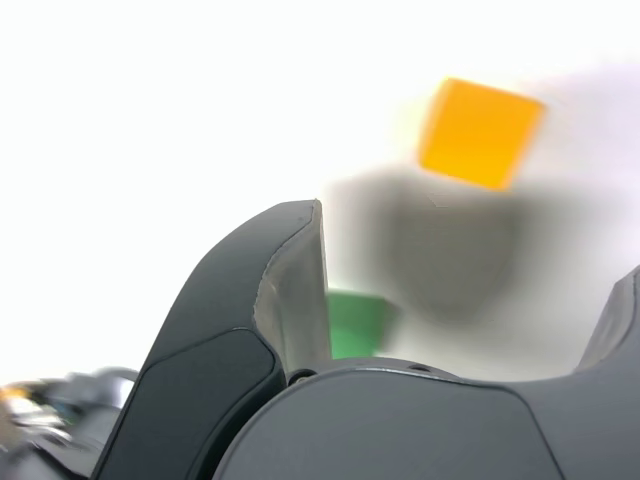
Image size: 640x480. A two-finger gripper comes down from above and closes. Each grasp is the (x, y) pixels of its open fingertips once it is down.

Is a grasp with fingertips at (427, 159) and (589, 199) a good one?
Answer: No

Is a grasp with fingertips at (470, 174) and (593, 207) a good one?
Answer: No

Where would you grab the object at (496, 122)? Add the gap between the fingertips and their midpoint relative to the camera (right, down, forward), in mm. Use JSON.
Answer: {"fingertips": [[404, 108], [530, 143]], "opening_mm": 64, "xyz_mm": [75, -57, 194]}

